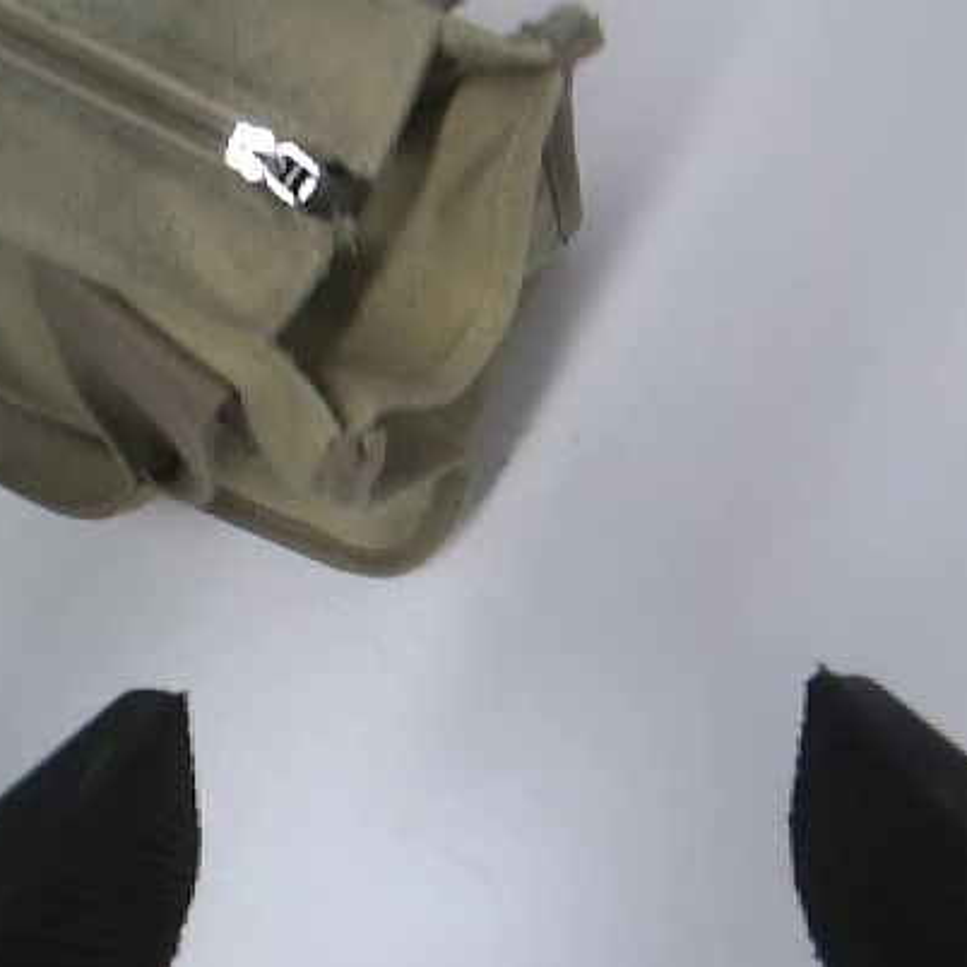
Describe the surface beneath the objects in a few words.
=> A plain, whitish surface
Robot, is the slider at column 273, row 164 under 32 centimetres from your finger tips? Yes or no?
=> Yes.
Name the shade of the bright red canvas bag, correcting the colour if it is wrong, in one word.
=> Olive
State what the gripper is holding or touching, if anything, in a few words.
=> Nothing, it is empty
